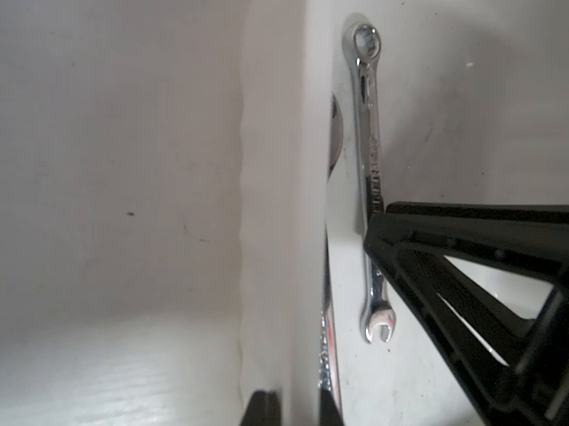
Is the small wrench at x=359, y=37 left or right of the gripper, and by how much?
right 0.9 in
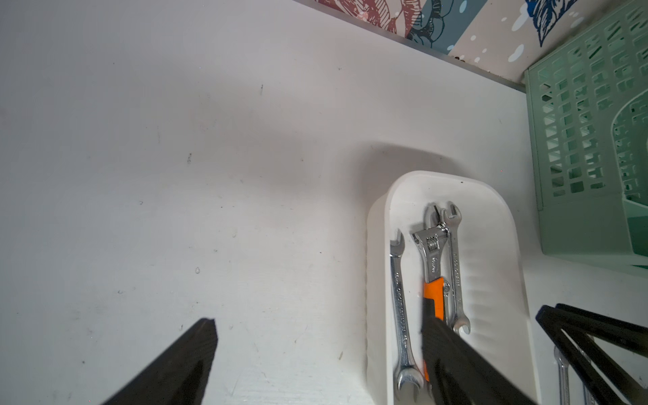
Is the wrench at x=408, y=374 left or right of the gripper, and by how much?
right 3.8 in
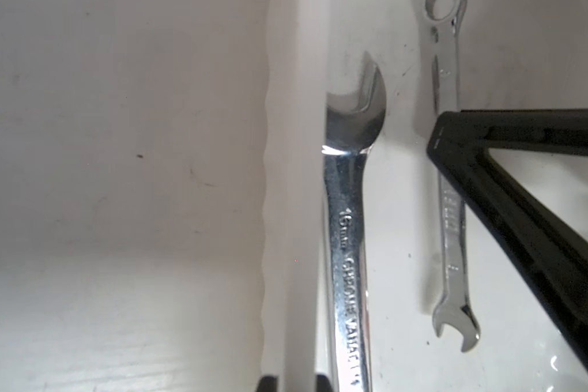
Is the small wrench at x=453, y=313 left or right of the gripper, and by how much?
right 2.7 in
